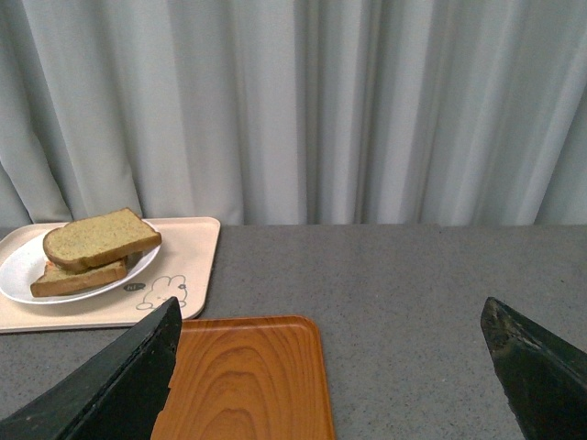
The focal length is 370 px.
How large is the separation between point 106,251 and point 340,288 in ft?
1.11

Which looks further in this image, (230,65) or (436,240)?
(436,240)

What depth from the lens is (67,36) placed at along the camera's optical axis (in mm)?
520

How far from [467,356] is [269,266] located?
309 mm

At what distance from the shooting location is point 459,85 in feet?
2.02

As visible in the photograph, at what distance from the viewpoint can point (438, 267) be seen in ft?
1.93

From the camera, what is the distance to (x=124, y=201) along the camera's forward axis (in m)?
0.68

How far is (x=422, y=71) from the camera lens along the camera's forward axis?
1.907ft

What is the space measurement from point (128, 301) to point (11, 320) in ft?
0.49

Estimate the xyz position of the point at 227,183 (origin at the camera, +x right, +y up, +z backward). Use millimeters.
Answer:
(-121, 74, -669)

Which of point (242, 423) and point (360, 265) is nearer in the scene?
point (242, 423)

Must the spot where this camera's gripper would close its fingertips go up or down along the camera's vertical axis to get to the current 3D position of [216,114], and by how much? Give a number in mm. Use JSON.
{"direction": "up", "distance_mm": 205}

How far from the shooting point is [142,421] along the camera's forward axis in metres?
0.08

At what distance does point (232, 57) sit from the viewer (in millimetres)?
573

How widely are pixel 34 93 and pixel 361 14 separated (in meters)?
0.53

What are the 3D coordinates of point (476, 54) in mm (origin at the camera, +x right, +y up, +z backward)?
(294, 275, -584)

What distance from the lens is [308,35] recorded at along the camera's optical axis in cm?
56.2

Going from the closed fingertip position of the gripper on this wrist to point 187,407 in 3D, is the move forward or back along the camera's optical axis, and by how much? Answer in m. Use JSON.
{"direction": "forward", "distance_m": 0.275}

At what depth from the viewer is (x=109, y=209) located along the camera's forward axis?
0.68 m

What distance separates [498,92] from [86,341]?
2.338ft

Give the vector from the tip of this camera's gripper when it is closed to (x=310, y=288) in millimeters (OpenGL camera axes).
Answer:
(17, -72, -443)

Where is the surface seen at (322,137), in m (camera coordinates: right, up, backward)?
(0.051, 0.157, -0.656)

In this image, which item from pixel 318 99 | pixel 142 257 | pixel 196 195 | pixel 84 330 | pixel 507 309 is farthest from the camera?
pixel 196 195

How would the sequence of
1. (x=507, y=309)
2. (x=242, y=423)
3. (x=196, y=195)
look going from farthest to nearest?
(x=196, y=195)
(x=242, y=423)
(x=507, y=309)

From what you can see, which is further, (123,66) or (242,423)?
(123,66)

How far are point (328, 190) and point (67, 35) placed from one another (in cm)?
47.9

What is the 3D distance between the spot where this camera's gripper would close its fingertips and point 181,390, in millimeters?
358
